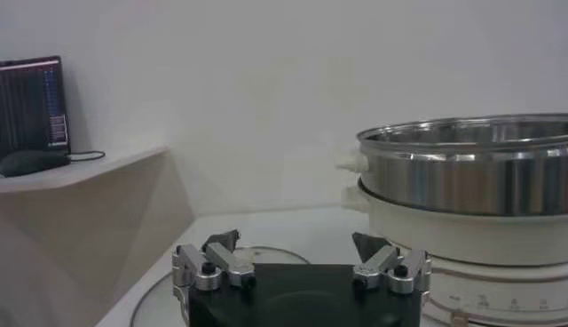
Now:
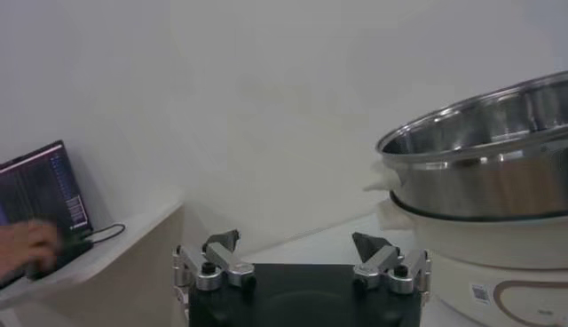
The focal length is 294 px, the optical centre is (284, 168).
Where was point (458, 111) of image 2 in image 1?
[436, 127]
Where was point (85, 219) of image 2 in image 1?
[65, 140]
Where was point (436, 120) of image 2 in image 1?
[415, 130]
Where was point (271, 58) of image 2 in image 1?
[285, 34]
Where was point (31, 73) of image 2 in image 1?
out of view
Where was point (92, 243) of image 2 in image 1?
[69, 161]
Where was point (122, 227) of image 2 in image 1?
[102, 154]
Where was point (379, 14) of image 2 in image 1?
[396, 22]
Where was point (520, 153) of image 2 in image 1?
[472, 157]
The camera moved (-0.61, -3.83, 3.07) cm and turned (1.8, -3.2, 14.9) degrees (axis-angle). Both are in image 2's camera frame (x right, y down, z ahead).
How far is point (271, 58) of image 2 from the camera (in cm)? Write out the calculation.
In image 1: (285, 34)
Lens distortion: small
Without the rotation = (285, 34) rotated by (-1.8, 3.2, -14.9) degrees = (268, 47)
Shift in y = 47 − 58 = -11 px
Pixels from centre = 47 − 168 = -121 px
Depth = (focal length × move down − pixels from centre × move ahead) / shift = (294 × (-3.83) − (-121) × 3.07) / (-11) = (-1126.02 − (-371.47)) / (-11) = -754.55 / (-11) = 68.6 cm
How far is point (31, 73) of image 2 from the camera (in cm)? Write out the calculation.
In image 1: out of view, so can't triangulate
Depth by eye ≈ 75.0 cm
